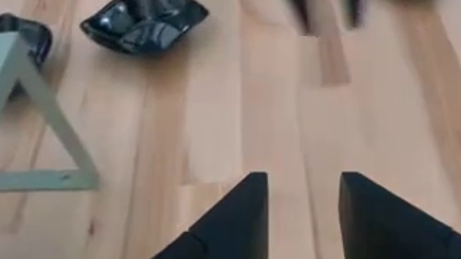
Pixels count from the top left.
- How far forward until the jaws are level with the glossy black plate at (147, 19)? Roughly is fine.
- Roughly 32 cm.
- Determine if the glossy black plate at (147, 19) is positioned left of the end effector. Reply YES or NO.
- YES
